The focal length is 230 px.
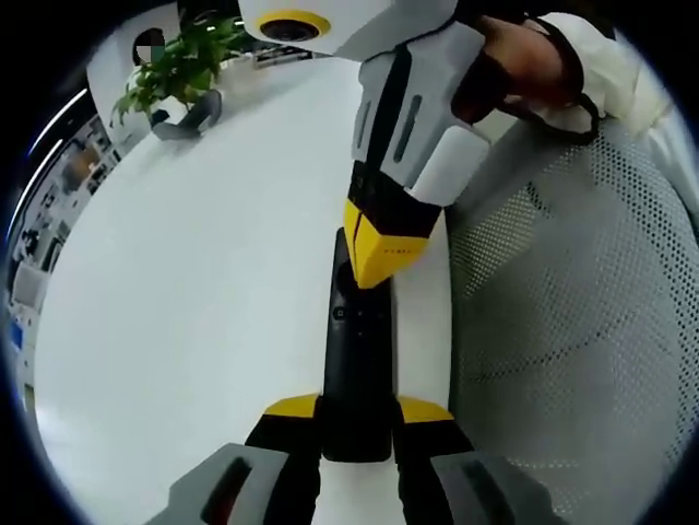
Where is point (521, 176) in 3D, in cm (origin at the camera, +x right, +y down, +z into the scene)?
(11.2, -7.3, 12.1)

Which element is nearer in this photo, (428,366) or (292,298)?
(428,366)

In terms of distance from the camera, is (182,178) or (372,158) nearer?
(372,158)

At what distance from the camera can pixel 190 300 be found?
0.507ft

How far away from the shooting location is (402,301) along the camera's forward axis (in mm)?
151

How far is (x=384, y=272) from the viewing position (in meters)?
0.11

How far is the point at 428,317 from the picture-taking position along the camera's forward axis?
0.14 meters

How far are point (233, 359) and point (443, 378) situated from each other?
0.14m

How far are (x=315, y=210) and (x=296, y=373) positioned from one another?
0.13 m

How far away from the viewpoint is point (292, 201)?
0.20 meters

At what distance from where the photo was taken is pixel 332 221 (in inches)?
7.34

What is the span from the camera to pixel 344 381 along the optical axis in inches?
4.79

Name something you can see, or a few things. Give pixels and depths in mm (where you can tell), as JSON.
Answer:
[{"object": "grey mesh chair", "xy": [568, 317]}, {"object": "white table", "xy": [186, 273], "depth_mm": 166}, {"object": "potted plant", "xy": [175, 60]}, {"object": "long black remote", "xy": [357, 361], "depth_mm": 127}]

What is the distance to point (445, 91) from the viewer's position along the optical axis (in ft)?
0.15

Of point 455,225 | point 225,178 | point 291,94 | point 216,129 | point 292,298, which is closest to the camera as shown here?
point 292,298

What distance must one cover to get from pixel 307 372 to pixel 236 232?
5.48 inches

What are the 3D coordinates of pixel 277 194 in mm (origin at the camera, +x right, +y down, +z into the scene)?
(-82, -85, 207)

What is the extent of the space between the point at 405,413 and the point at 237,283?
0.15m
